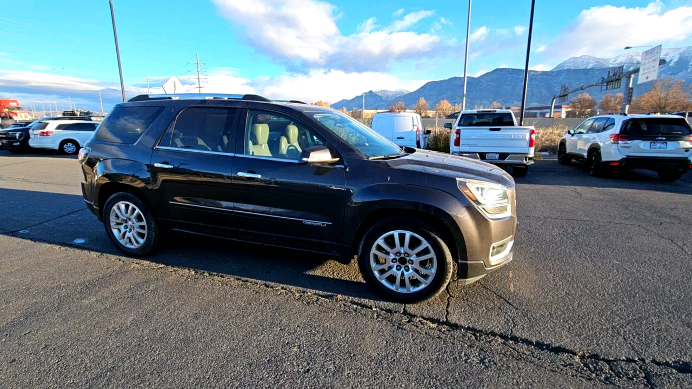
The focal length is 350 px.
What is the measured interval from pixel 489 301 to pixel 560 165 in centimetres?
1205

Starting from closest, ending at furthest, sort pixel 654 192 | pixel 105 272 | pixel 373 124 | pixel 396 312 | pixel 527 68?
pixel 396 312 < pixel 105 272 < pixel 654 192 < pixel 373 124 < pixel 527 68

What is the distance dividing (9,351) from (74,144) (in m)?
17.9

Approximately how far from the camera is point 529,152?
902 centimetres

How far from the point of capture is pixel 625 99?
2928 centimetres

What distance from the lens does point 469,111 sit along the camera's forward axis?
10820 millimetres

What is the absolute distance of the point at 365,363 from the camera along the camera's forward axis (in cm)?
237

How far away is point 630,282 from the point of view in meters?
3.48

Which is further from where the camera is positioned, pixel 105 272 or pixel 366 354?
pixel 105 272

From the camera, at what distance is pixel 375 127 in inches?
475

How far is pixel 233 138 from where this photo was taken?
3660mm

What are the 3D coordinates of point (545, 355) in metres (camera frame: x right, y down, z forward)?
(1.38, 1.12, 2.44)

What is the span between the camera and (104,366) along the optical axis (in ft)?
7.57

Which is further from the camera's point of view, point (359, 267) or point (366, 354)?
point (359, 267)

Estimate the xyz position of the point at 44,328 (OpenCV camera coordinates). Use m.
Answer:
(-2.34, 1.04, 2.72)

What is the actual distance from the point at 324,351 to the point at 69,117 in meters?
20.6

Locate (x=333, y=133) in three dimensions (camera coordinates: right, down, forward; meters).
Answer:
(-0.12, -0.59, 3.42)

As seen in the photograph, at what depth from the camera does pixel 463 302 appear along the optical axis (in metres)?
3.13

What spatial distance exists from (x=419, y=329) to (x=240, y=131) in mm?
2568

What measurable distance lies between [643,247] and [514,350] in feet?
10.8

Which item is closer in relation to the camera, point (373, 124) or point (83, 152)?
point (83, 152)

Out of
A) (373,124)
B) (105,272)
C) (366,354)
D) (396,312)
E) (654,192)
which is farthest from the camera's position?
(373,124)

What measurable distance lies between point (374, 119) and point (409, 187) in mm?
9622
